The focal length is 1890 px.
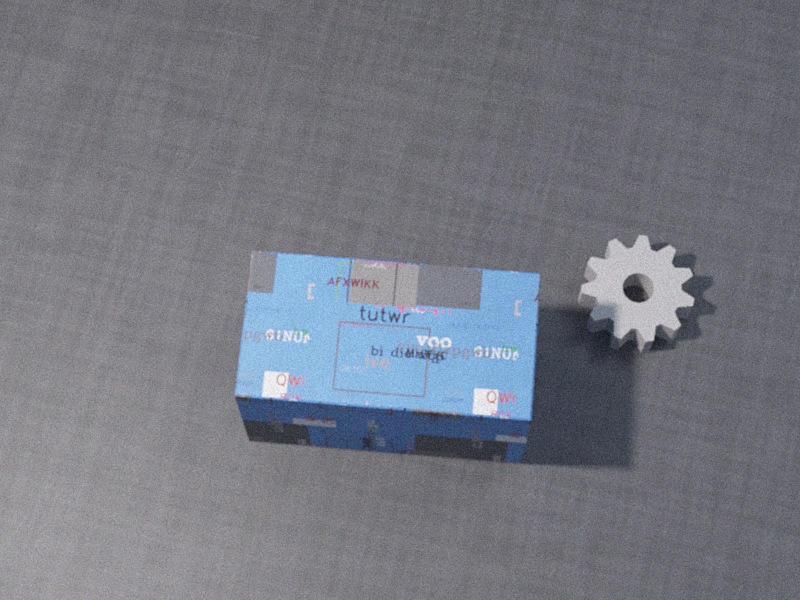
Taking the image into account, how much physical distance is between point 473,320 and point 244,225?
0.505ft

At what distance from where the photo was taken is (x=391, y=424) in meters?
0.842

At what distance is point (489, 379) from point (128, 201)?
22.2 centimetres

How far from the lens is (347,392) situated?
81.9 cm

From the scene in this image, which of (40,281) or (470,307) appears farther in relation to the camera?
(40,281)

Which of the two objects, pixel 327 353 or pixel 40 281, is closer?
pixel 327 353

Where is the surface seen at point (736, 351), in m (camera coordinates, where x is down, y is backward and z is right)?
(0.025, -0.906, 0.161)

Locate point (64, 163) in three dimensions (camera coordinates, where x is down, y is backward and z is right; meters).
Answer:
(-0.068, -0.940, -0.167)

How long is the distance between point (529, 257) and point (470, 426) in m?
0.122

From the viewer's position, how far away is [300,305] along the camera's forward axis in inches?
32.77

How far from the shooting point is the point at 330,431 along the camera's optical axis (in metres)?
0.863

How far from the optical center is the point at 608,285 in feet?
2.948

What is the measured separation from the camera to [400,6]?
96.7 centimetres

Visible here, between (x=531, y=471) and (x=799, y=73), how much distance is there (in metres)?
0.249

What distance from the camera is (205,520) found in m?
0.881

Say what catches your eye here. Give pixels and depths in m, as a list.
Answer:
- box (388, 356): 0.824 m

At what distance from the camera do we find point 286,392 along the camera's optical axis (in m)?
0.819
